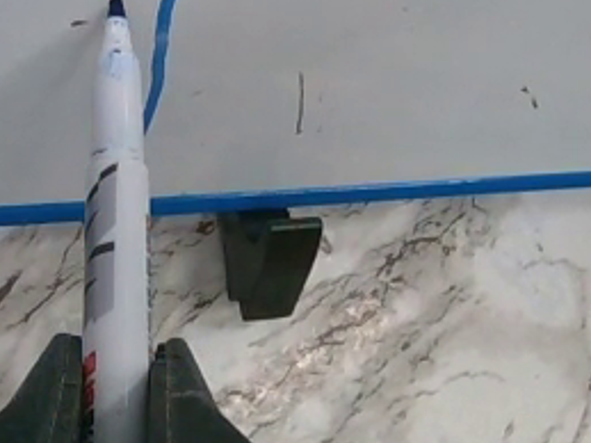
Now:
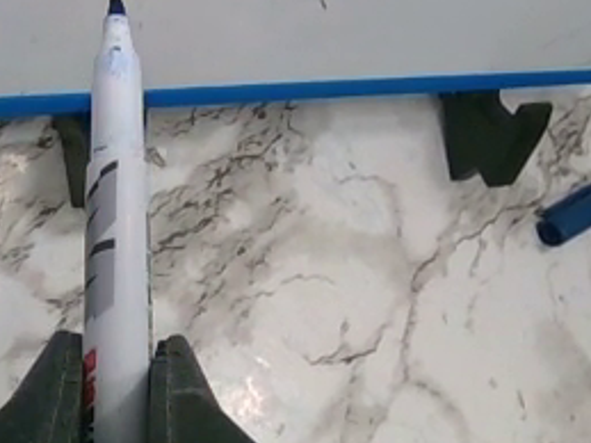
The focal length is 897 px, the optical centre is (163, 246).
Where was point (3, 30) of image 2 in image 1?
[171, 140]
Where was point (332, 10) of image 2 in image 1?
[545, 109]
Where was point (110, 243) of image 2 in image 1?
moved
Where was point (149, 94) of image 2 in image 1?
[324, 193]
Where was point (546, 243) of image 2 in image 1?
out of view
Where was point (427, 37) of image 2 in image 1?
out of view
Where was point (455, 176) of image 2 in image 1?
out of view
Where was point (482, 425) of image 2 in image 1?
out of view
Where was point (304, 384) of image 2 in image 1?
out of view
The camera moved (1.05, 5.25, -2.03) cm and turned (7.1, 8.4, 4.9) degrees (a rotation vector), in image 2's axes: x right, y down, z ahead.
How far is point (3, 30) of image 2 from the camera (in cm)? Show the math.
In image 1: (171, 140)
Lens distortion: small
Without the rotation = (171, 140) rotated by (-7.1, -8.4, -4.9) degrees = (35, 257)
Disparity in y = 257 - 30 = 227 px
Pixels from centre = 257 - 246 = 11 px
Depth = (focal length · move down - pixels from centre · move ahead) / disparity = (897 · 5.25 - 11 · (-2.03)) / 227 = (4709.25 - (-22.33)) / 227 = 4731.58 / 227 = 20.8 cm
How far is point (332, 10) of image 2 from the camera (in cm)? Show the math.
In image 1: (545, 109)
Lens distortion: small
Without the rotation = (545, 109) rotated by (-7.1, -8.4, -4.9) degrees = (387, 200)
Disparity in y = 200 - 10 = 190 px
Pixels from centre = 200 - 246 = -46 px
Depth = (focal length · move down - pixels from centre · move ahead) / disparity = (897 · 5.25 - (-46) · (-2.03)) / 190 = (4709.25 - 93.38) / 190 = 4615.87 / 190 = 24.3 cm
